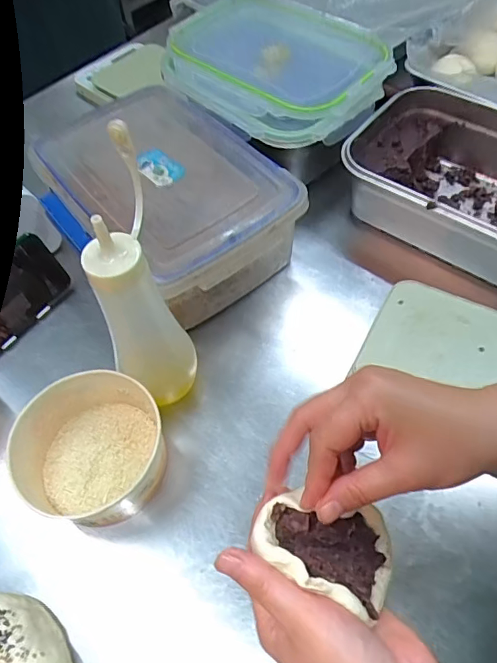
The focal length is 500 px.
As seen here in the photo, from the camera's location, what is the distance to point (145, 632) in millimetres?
413

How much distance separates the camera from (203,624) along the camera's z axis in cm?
41.3

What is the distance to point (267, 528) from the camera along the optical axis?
294 mm

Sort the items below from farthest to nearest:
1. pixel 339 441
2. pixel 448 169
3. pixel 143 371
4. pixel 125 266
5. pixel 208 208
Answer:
pixel 448 169 → pixel 208 208 → pixel 143 371 → pixel 125 266 → pixel 339 441

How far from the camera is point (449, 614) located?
0.399 meters

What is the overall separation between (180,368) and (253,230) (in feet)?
0.524

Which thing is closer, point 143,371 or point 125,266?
point 125,266

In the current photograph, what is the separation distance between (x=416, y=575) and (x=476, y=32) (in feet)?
2.582

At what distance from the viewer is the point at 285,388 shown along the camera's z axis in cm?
52.8

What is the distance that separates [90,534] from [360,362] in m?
0.308

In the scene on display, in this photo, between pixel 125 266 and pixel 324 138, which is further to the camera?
pixel 324 138

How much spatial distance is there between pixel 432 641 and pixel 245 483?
0.635 ft

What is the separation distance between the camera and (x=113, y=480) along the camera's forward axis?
0.469 meters

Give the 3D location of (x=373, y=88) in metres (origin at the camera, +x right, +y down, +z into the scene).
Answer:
(0.159, -0.309, 0.633)

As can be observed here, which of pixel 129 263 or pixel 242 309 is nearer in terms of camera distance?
pixel 129 263

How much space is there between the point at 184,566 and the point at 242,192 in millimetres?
375

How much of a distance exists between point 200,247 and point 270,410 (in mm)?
182

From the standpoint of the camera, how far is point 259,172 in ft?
1.820

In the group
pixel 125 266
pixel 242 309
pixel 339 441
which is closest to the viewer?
pixel 339 441

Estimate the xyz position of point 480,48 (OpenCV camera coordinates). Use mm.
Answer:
(365, -443, 779)

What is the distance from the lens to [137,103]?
65.8 cm

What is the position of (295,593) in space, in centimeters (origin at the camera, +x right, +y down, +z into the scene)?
(2.6, 14.2, 27.0)

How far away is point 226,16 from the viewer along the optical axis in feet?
2.447
